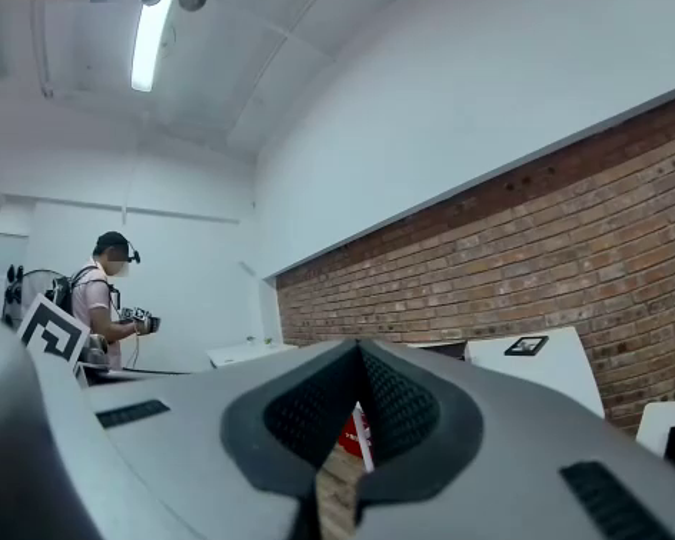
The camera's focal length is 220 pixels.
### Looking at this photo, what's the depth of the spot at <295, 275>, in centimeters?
208.4

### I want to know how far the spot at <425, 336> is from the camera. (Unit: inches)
41.8

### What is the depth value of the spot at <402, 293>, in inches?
46.0

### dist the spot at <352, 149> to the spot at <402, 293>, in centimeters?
94.4

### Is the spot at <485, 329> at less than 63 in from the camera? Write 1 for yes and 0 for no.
1

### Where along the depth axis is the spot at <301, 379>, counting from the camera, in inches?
3.1

